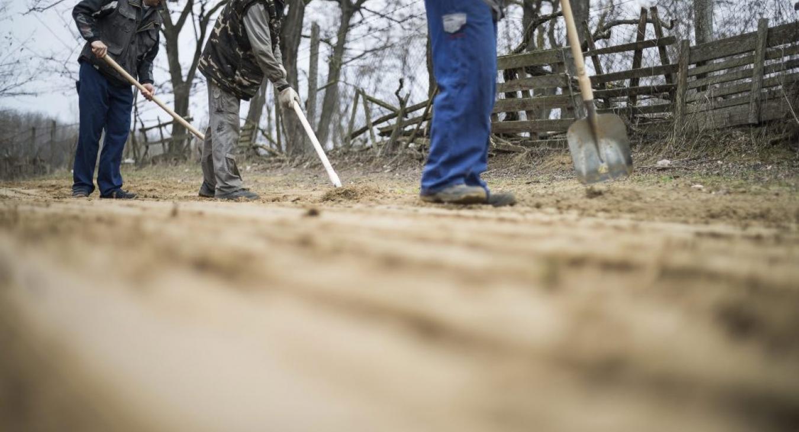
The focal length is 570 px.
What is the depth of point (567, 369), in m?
1.264
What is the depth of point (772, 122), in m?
5.810
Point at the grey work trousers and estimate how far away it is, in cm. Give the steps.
Pixel: (221, 143)
Edge pixels: (219, 194), (221, 89)
Size in the image = sqrt((221 - 219)^2 + (194 - 89)^2) = 105 px
Actual size ≈ 84.8 cm
Depth = focal length * actual size / size in the image = 570 * 84.8 / 105 = 460.3 cm
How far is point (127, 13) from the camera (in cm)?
508.7
